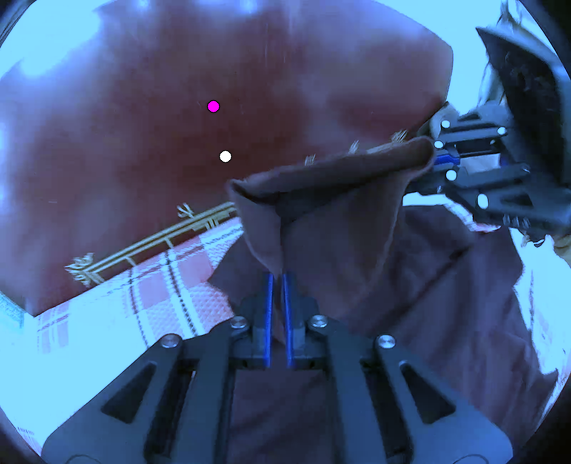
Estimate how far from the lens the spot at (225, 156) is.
7.1 in
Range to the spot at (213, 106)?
5.6 in
